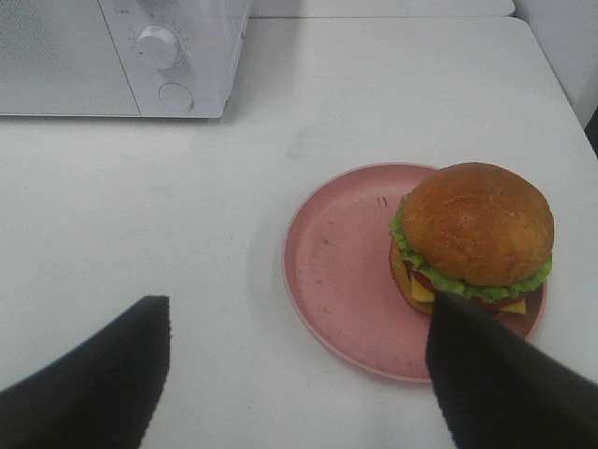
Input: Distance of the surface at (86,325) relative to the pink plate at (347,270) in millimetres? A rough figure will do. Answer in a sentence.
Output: Between the pink plate at (347,270) and the surface at (86,325), the distance is 219 mm.
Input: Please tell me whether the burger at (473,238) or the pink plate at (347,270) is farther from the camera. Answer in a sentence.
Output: Comparing the pink plate at (347,270) and the burger at (473,238), the more distant object is the pink plate.
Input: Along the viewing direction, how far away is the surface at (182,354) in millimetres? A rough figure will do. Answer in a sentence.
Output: The distance from the camera to the surface at (182,354) is 366 mm.
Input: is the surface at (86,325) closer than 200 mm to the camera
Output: no
